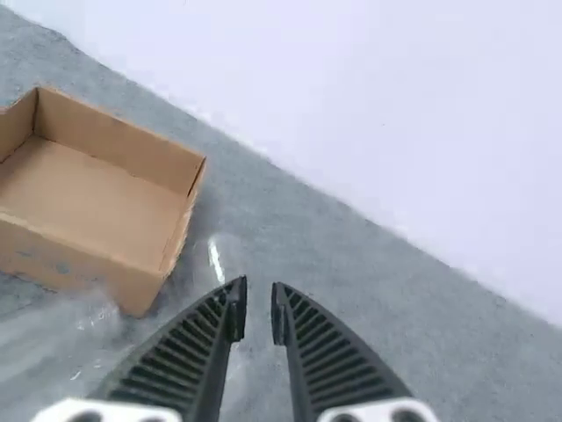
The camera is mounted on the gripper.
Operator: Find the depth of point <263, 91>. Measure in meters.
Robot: About 0.575 m
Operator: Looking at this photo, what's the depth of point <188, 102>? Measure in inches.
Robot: About 23.7 in
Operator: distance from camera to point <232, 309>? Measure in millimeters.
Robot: About 117 mm
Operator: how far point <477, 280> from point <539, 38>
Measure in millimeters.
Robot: About 385 mm
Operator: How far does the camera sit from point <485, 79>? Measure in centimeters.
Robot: About 49.6 cm
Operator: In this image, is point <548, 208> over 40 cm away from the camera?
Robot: Yes
